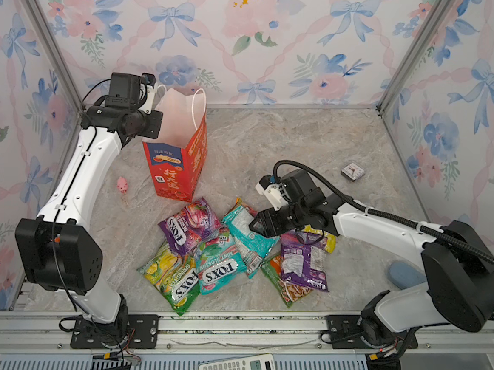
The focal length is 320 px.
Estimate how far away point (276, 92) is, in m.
1.231
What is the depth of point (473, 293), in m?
0.435
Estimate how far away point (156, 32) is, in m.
1.032
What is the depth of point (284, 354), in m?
0.729
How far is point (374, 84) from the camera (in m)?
1.194
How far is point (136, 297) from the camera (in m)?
0.808
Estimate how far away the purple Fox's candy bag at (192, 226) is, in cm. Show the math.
Actual size: about 11.4 cm
Endpoints: (181, 209), (203, 243)
Apparent size = sqrt((203 - 181)^2 + (243 - 209)^2) = 40 px
Depth = focal length * actual size / apparent size = 320 * 11.4 / 40 = 91.2 cm
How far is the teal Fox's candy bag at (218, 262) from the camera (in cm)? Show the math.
Actual size: about 12.8 cm
Endpoints: (195, 272), (241, 253)
Apparent size = sqrt((241 - 195)^2 + (272 - 253)^2) = 50 px
Depth = focal length * actual size / apparent size = 320 * 12.8 / 50 = 81.9 cm
